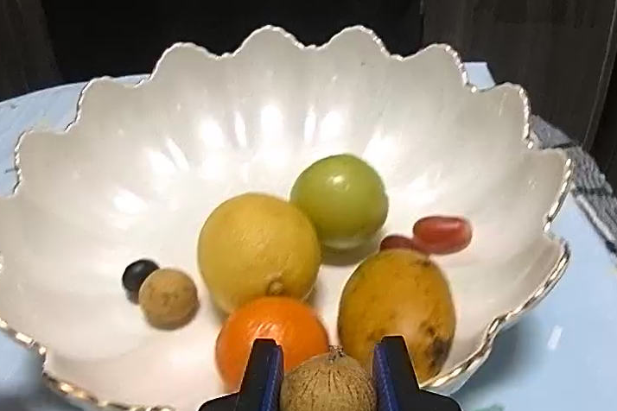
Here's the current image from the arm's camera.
**Question:** Suppose the frame gets spun around a half turn. Would the small round brown fruit at pixel 168,296 then be to the left or right of the small tan fruit at pixel 330,394?
**Answer:** right

**Question:** Would the small tan fruit at pixel 330,394 need a longer hook than the small round brown fruit at pixel 168,296 to pull it in to the camera?
**Answer:** no

**Question:** If a caption for this image read 'the small round brown fruit at pixel 168,296 is on the right, the small tan fruit at pixel 330,394 is on the left', would the caption contain an error?
**Answer:** yes

**Question:** Using a camera frame where z increases straight out from the lens, is the z value of the lemon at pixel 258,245 larger than that of the small tan fruit at pixel 330,394?
**Answer:** yes

